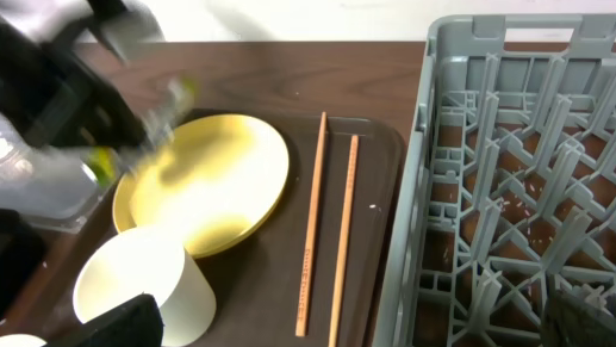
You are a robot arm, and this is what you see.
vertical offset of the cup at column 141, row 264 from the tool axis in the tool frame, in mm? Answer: 99 millimetres down
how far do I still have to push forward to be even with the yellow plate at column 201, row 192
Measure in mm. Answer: ~296 millimetres
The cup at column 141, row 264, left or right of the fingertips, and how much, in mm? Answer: 150 millimetres to the left
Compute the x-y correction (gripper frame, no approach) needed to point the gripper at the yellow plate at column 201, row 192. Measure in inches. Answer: 6.0 inches to the left, then 4.1 inches down
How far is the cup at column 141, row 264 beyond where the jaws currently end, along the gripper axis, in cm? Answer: ~16.2 centimetres
